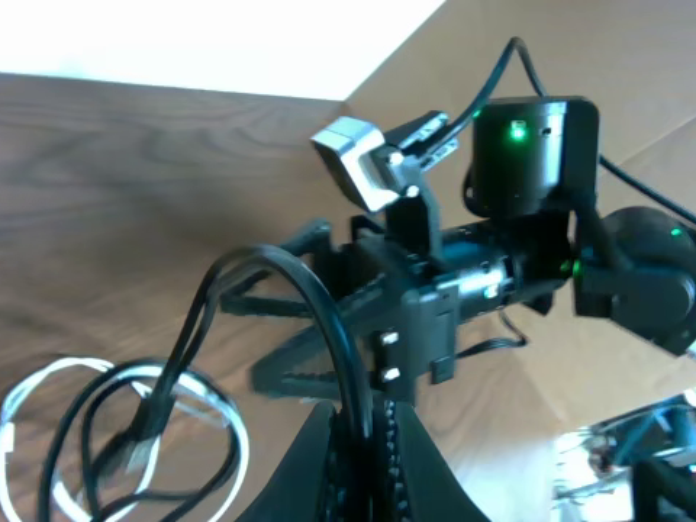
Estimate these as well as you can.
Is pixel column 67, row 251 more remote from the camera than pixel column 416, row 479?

Yes.

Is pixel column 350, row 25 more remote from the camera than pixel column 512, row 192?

Yes.

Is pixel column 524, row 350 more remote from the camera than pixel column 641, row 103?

Yes.

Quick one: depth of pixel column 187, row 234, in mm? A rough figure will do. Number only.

483

